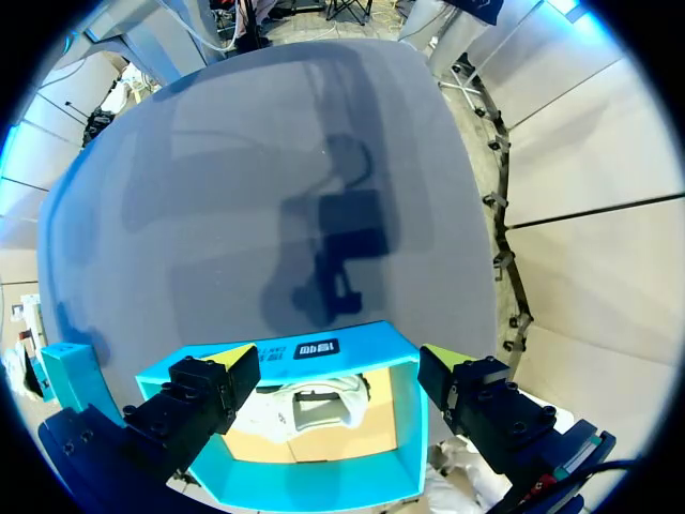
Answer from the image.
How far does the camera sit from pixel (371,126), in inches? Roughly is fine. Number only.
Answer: 14
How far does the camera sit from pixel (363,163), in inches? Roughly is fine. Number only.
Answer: 14
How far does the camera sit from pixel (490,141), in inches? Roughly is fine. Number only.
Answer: 46
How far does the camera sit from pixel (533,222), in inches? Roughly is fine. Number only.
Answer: 33
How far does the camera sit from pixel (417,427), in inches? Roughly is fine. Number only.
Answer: 9
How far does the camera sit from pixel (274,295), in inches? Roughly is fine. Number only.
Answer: 13
